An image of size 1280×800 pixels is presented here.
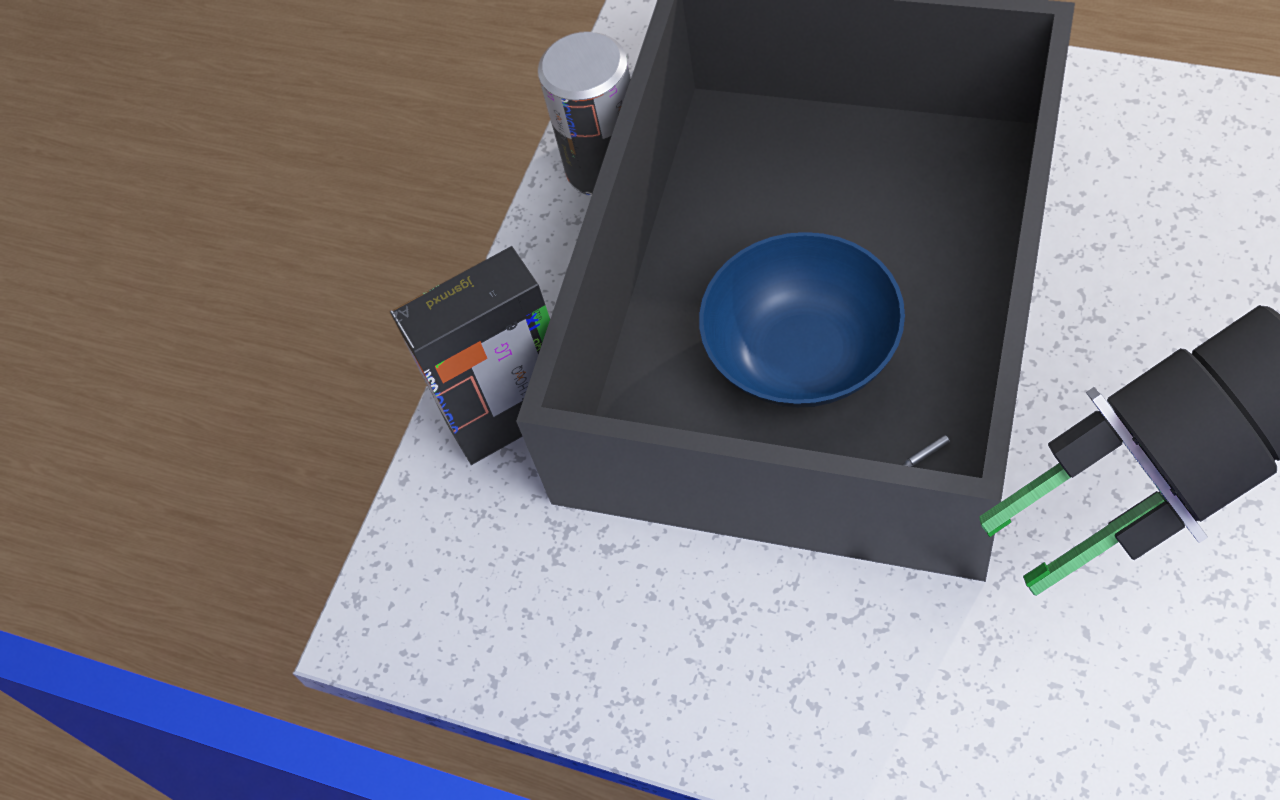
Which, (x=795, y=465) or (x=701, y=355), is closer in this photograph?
(x=795, y=465)

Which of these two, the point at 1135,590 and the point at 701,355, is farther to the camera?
the point at 701,355

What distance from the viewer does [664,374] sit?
104.3 cm

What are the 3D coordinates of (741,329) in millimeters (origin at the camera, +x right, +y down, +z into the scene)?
(74, -51, 1040)

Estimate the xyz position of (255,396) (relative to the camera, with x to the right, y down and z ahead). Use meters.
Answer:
(-0.552, -0.005, 2.052)

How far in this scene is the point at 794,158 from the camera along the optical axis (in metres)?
1.13

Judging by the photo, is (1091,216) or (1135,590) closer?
(1135,590)

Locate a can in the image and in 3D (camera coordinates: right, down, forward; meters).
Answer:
[584, 100], at (-0.040, -0.217, 1.035)

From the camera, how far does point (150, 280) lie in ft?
7.17

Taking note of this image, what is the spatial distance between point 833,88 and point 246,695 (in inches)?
44.68

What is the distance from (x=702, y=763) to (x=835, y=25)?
55.1cm

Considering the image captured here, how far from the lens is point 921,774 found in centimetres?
87.7

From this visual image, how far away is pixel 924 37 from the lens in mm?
1064

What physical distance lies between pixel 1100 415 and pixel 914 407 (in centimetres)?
24.1

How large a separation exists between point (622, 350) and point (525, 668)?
250mm

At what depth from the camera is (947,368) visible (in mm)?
1014

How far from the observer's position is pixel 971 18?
3.398ft

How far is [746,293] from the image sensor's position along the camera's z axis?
1045 millimetres
